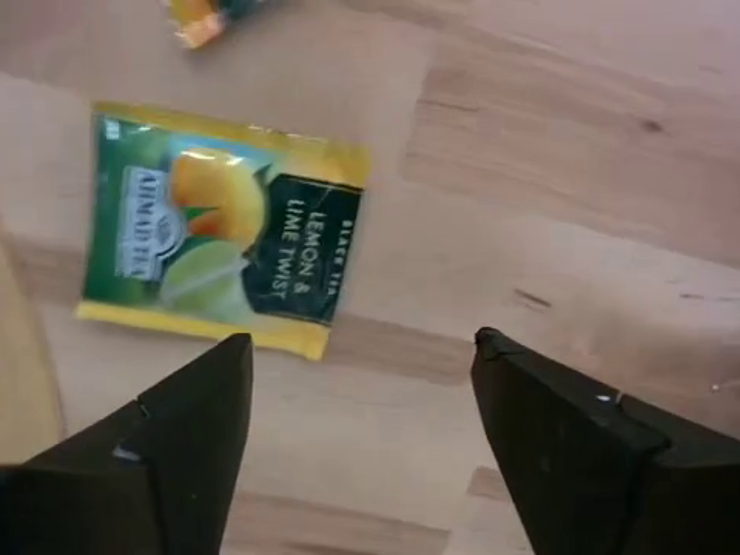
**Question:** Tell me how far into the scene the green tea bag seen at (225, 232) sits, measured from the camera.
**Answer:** The depth is 146 millimeters.

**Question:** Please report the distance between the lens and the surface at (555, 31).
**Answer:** Its depth is about 142 millimeters.

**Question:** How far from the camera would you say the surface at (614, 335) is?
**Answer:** The depth is 169 millimeters.

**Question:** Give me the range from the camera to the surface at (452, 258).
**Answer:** Somewhere near 156 millimeters.

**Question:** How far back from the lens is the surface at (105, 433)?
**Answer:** 62 millimeters from the camera.

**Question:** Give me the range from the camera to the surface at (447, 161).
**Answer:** 149 millimeters from the camera.

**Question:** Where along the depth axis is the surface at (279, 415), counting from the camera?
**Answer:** The surface at (279, 415) sits about 165 millimeters away.

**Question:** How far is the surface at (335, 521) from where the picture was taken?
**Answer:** 178 millimeters from the camera.

